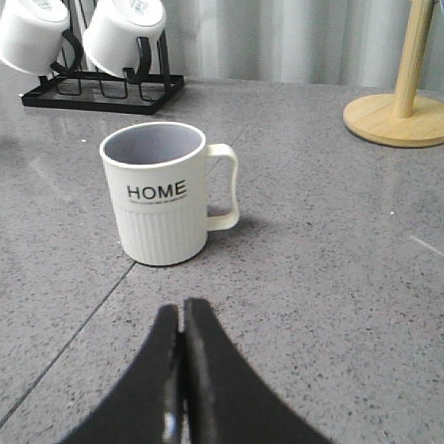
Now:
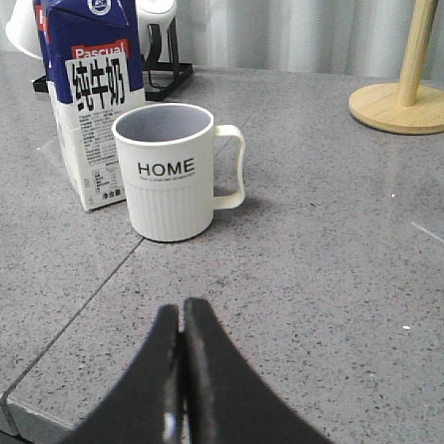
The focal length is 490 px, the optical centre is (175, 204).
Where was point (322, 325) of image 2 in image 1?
[323, 356]
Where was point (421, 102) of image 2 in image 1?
[417, 113]
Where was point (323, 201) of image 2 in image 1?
[320, 219]
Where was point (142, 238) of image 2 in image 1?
[133, 263]
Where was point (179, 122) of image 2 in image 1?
[169, 143]
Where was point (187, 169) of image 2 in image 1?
[178, 191]
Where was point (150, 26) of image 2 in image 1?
[139, 39]
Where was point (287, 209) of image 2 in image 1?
[284, 228]
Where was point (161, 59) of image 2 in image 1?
[151, 71]
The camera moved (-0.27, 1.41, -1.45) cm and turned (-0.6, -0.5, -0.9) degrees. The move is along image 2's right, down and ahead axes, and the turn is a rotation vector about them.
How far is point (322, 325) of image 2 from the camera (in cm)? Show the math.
Same point in image 1: (323, 356)
Lens distortion: small
Without the rotation = (323, 356) rotated by (0.6, 0.5, 0.9) degrees = (325, 353)
Parallax in y = 353 − 325 = 28 px
Pixels from centre = 353 − 204 = 149 px
Depth = (focal length × move down − pixels from centre × move ahead) ÷ parallax = (490 × 1.41 − 149 × (-1.45)) ÷ 28 = (690.9 − (-216.05)) ÷ 28 = 906.95 ÷ 28 = 32.4 cm
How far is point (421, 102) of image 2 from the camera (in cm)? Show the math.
Same point in image 1: (417, 113)
Lens distortion: small
Without the rotation = (417, 113) rotated by (0.6, 0.5, 0.9) degrees = (424, 111)
Parallax in y = 111 − 102 = 9 px, too small to triangulate
Estimated depth ≈ 58.8 cm
